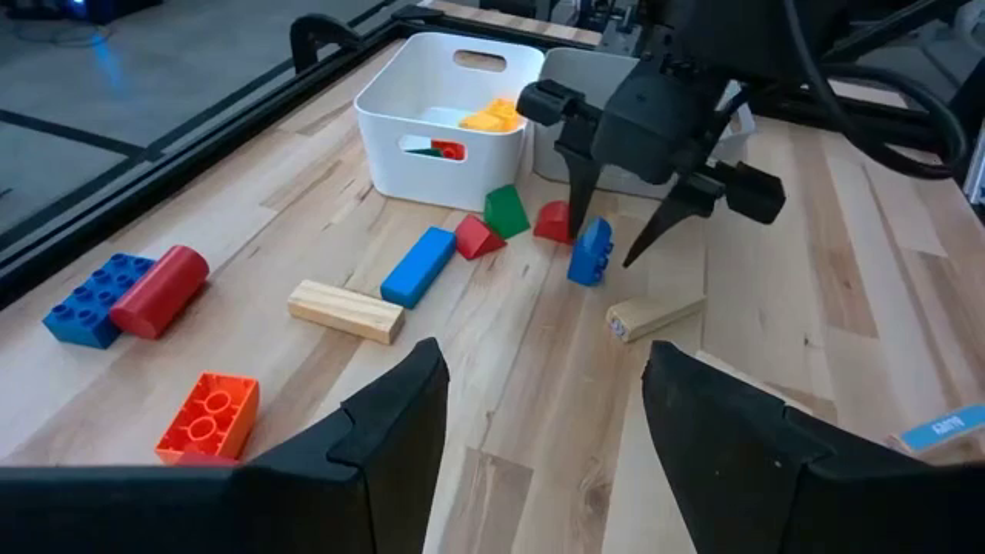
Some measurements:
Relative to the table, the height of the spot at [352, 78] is 0 cm.
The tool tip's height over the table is 18 cm.
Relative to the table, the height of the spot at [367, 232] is 0 cm.
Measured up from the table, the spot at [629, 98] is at 16 cm.
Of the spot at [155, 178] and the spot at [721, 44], the spot at [721, 44] is higher.
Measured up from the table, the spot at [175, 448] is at 2 cm.
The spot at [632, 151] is 14 cm above the table.
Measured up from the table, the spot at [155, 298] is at 2 cm.
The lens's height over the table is 27 cm.
